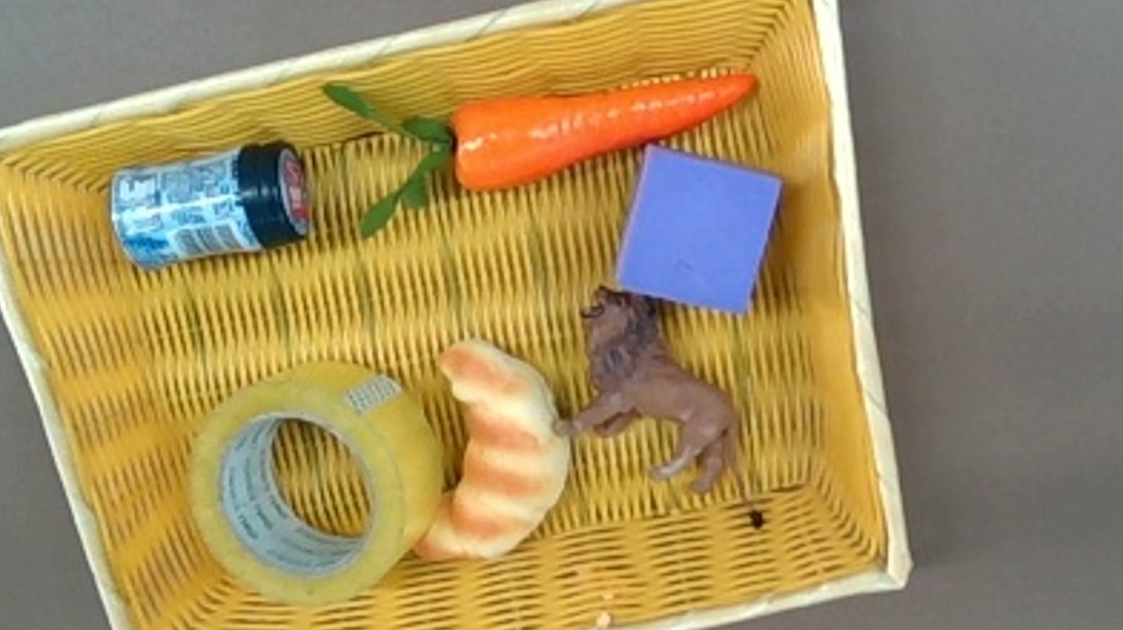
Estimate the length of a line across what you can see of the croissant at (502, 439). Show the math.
Real size ≈ 10.3 cm
Edge pixels: (488, 560), (512, 355)
Size in pixels = √((512 - 488)² + (560 - 355)²) = 206 px
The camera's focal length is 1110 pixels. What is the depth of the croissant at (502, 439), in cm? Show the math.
Depth = focal length · real size / size in pixels = 1110 · 10.3 / 206 = 55.5 cm
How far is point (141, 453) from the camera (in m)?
0.56
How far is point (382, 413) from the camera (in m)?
0.52
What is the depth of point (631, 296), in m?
0.53
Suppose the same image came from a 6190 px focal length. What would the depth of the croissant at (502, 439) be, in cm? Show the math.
Depth = focal length · real size / size in pixels = 6190 · 10.3 / 206 = 309.5 cm
